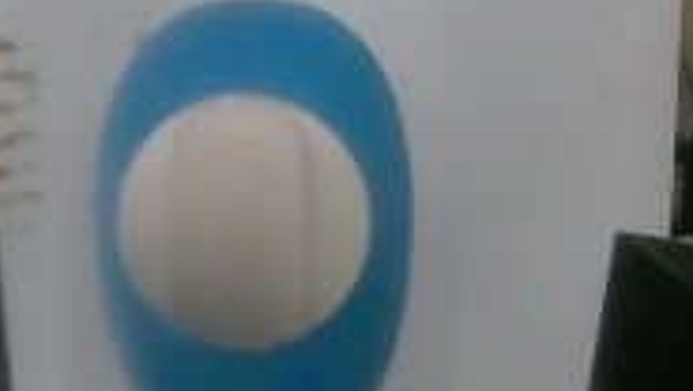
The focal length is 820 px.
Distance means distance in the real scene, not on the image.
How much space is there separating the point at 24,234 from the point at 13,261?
1.1 cm

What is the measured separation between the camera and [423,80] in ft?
0.964

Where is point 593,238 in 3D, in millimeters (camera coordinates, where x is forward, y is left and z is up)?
(301, -84, -16)

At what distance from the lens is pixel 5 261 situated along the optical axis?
28.4cm

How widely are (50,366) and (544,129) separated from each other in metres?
0.195

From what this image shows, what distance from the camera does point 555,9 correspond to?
297 millimetres

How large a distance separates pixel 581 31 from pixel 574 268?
8.2 cm

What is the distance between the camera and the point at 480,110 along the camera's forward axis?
0.296 m

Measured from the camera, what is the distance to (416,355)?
29.7 cm

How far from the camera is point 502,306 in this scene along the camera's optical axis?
29.9cm

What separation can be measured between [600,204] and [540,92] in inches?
1.76

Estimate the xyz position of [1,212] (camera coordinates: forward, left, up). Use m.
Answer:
(0.283, 0.125, -0.006)

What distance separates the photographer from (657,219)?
0.303m

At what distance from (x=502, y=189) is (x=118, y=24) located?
14.7 centimetres

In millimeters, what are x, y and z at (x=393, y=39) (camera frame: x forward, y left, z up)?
(292, -15, 54)

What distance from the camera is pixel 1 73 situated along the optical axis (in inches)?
11.07

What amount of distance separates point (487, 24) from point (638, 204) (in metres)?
0.082

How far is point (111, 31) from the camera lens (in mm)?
284
